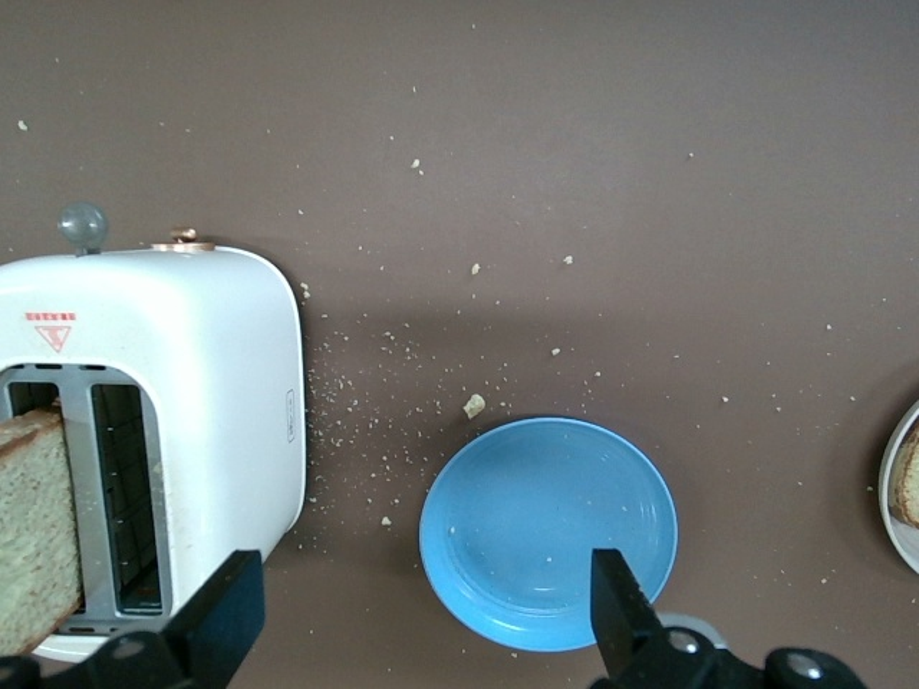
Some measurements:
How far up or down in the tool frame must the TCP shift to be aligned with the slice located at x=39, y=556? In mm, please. 47 down
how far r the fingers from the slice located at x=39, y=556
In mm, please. 226
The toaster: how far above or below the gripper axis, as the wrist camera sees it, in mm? 54 up
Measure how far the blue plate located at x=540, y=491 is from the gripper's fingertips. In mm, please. 286
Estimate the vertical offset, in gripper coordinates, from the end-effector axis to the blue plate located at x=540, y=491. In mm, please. 72 down
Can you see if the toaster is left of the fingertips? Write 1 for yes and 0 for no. 1
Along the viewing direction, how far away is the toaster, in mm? 266
